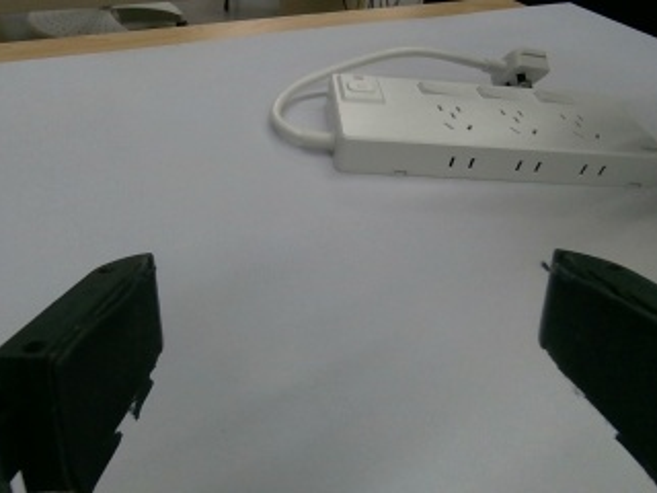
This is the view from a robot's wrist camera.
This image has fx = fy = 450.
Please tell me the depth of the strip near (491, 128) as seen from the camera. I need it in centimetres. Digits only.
29.1

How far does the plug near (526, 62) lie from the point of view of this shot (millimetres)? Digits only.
359

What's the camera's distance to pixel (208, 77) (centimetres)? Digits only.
34.8

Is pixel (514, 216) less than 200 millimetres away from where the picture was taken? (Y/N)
N

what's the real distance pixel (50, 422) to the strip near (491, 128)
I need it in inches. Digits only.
11.4

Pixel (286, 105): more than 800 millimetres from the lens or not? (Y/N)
N

